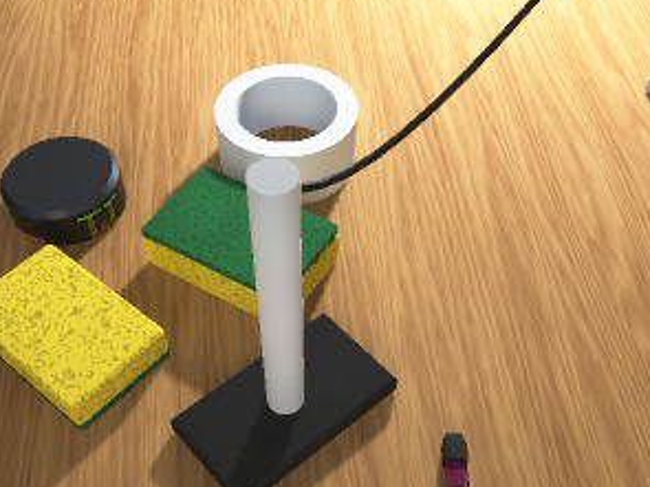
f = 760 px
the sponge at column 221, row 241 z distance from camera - 504 mm
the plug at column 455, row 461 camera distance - 424 mm
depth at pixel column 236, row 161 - 560 mm
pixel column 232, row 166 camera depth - 568 mm
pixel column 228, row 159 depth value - 569 mm
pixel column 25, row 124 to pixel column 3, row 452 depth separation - 197 mm
